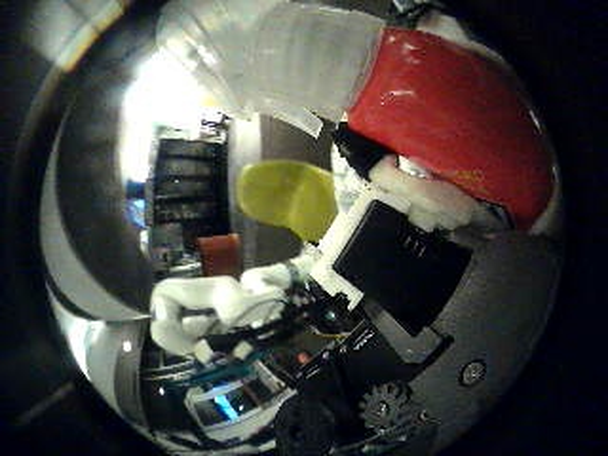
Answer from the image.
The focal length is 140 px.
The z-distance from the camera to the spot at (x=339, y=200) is 0.47 metres.
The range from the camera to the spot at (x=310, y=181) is 0.98 metres.
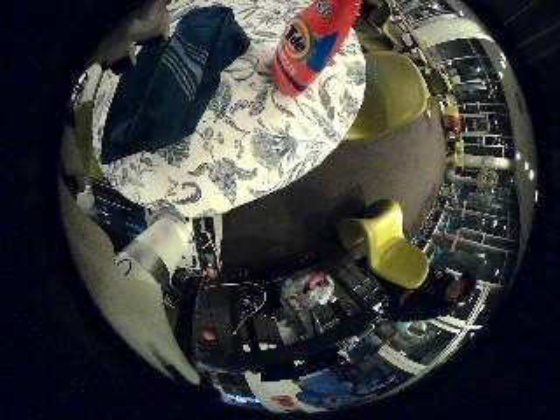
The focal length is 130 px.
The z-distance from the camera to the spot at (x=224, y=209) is 0.22 metres.
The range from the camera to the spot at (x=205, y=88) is 0.16 metres.
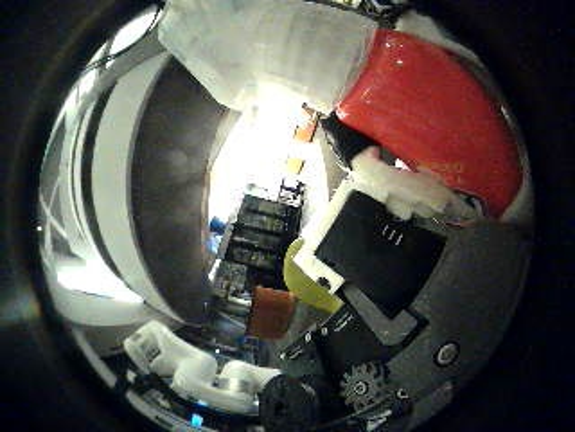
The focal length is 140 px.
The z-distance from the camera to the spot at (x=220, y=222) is 3.58 metres.
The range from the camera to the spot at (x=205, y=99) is 1.36 metres.
